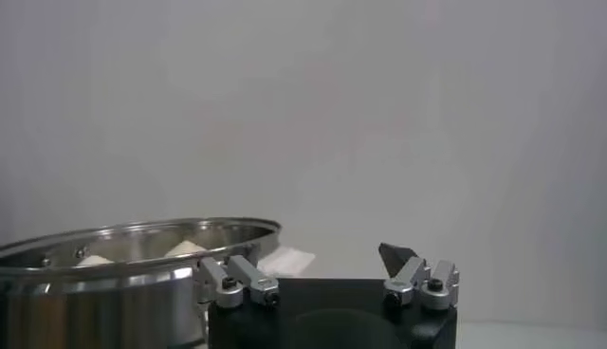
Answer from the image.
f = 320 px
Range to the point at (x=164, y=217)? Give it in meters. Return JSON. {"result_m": 0.778}
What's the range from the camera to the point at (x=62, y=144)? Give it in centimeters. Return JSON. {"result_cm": 88.2}
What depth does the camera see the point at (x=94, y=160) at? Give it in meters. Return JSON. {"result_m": 0.847}
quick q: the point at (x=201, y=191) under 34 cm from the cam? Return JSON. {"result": false}
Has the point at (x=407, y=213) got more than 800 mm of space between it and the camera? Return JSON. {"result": false}
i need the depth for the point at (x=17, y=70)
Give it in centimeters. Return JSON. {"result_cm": 91.9}
